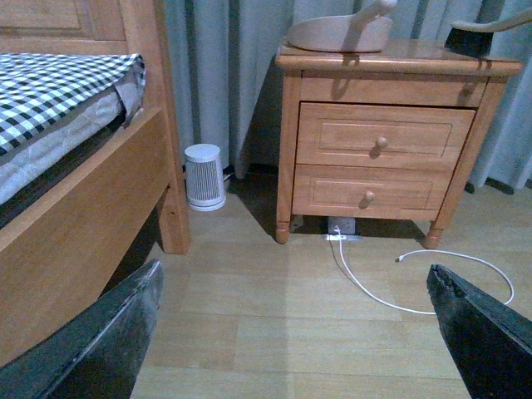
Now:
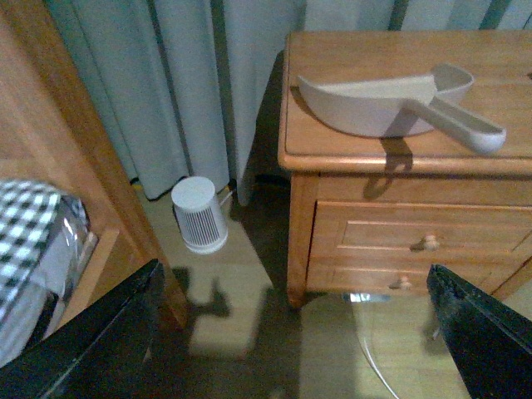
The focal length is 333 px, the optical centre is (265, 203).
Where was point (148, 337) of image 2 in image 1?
on the gripper
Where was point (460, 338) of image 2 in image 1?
on the gripper
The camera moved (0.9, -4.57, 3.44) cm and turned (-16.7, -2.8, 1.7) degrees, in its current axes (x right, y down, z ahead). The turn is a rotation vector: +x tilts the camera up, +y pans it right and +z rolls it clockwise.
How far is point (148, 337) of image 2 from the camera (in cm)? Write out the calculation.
Same point in image 1: it moves with the camera, so can't triangulate
Depth by eye ≈ 9.0 cm
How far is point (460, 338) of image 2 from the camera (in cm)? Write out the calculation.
Same point in image 1: it moves with the camera, so can't triangulate
Depth by eye ≈ 8.6 cm
